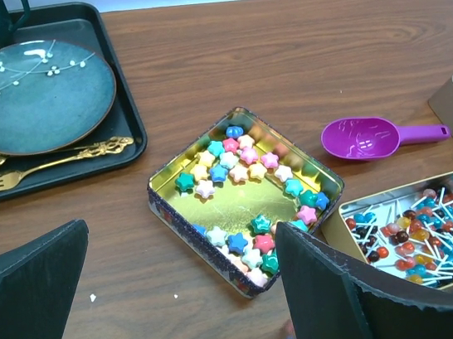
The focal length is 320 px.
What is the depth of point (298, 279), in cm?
11.6
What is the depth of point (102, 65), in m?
0.474
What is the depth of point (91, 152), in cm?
41.7
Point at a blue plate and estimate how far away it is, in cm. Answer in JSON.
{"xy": [33, 97], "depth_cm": 45.6}
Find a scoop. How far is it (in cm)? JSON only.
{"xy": [353, 138], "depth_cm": 45.2}
